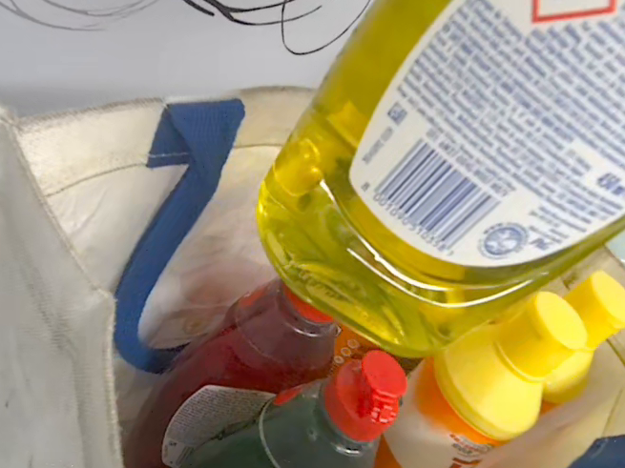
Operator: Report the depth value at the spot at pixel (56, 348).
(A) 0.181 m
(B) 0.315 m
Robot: A
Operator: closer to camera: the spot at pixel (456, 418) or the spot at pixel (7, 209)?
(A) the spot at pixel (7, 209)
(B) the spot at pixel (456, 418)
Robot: A
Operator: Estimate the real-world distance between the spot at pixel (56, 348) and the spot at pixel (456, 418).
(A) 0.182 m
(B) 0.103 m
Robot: A
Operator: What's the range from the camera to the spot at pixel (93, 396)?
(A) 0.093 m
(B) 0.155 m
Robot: B
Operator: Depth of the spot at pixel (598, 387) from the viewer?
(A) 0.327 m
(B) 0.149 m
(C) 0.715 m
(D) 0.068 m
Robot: A
